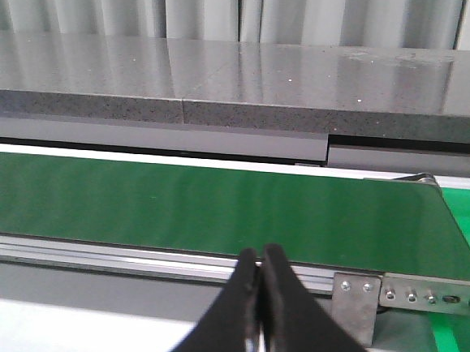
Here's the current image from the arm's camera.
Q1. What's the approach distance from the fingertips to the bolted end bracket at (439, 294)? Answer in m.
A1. 0.14 m.

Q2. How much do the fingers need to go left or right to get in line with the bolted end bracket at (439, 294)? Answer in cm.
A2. 13 cm to the right.

